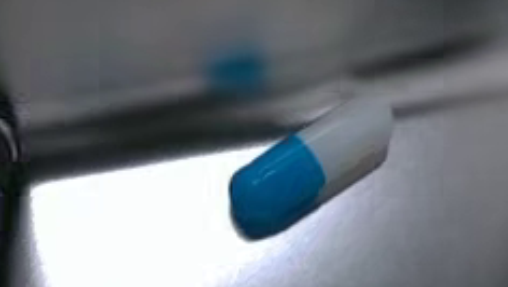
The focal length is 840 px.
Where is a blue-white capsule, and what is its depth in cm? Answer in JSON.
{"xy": [315, 162], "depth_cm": 10.1}
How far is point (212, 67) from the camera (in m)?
0.103
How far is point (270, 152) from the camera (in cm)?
10.3
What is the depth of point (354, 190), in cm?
10.4
